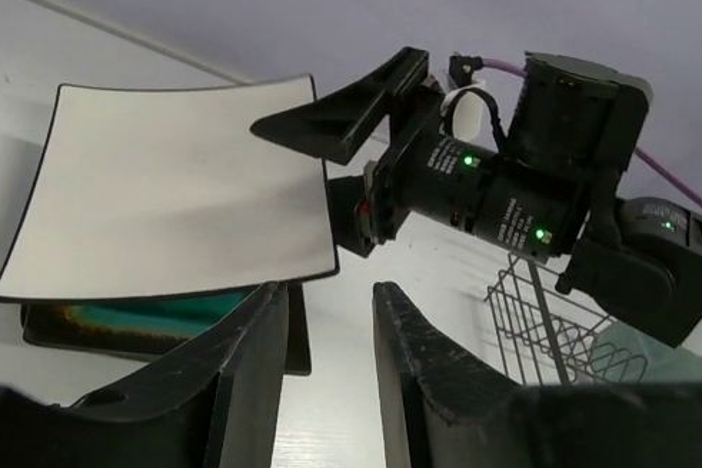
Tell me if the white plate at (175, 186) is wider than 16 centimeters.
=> Yes
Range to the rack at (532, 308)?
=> 0.740 meters
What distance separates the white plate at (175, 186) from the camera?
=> 0.403 meters
